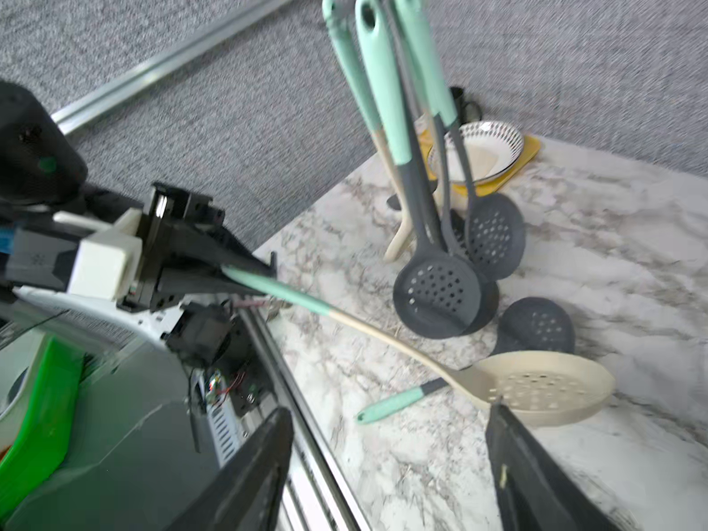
remaining gripper advance to the mint handle located at 399,401 (inches)? Roughly is fine. Answer in JSON.

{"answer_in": 9}

Where's the mint handle located at 399,401 relative to the claw, left or right? Answer in JSON.

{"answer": "right"}

